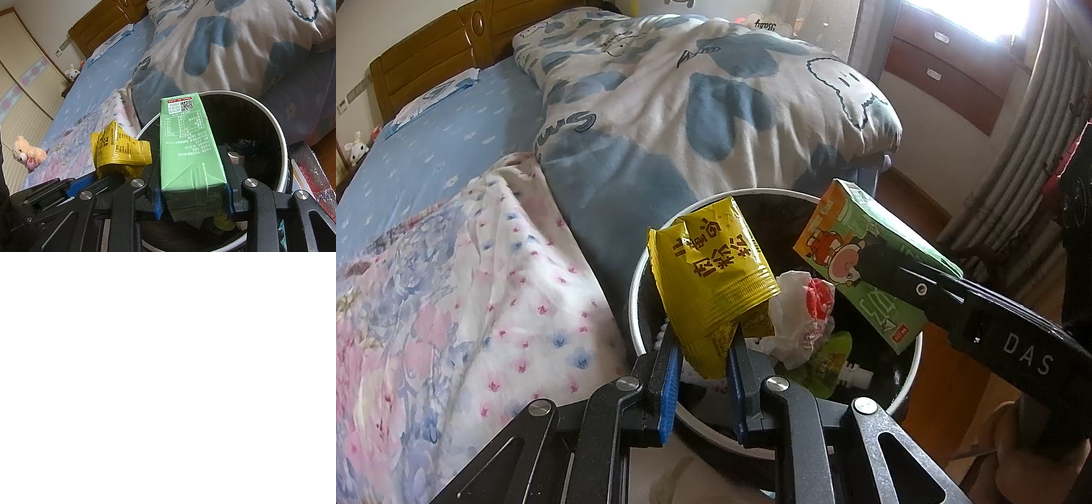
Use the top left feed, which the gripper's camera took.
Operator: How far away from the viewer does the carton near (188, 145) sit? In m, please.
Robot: approx. 0.100 m
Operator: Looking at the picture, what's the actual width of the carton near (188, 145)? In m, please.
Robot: approx. 0.033 m
